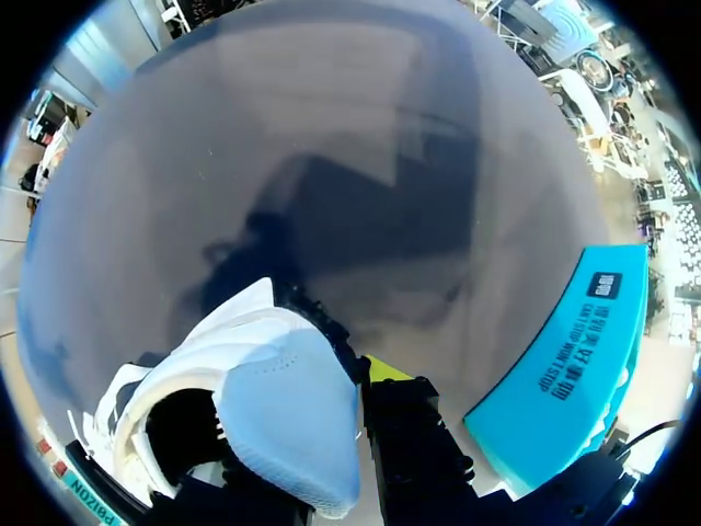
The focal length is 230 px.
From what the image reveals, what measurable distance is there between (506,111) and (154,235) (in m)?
0.436

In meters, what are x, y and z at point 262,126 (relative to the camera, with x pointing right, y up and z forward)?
(-0.074, 0.121, 0.162)

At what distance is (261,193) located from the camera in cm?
16.3

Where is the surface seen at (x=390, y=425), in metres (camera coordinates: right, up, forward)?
(0.014, -0.052, 0.064)

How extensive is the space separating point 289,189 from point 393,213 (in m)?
0.084

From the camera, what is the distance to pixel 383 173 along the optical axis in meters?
0.179

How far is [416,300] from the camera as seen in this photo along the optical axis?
0.607 ft

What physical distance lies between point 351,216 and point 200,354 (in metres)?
0.141

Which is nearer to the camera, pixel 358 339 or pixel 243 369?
pixel 243 369

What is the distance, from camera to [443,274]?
0.189m

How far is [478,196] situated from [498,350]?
0.540 ft

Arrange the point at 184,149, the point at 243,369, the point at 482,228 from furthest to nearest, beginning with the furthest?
the point at 482,228
the point at 184,149
the point at 243,369

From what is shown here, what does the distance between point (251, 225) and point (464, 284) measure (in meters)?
0.189

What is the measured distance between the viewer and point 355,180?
0.576ft

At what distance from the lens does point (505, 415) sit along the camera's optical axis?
16.3cm

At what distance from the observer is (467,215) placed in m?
0.193

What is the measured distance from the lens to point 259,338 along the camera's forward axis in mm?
78

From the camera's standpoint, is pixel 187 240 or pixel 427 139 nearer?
pixel 187 240

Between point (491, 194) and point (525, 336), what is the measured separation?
173 millimetres

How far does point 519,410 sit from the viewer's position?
0.507 ft

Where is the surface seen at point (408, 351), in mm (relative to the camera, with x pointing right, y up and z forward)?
(50, -70, 184)

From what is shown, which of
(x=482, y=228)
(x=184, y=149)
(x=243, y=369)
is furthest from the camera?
(x=482, y=228)

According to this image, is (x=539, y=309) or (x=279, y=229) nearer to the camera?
(x=279, y=229)
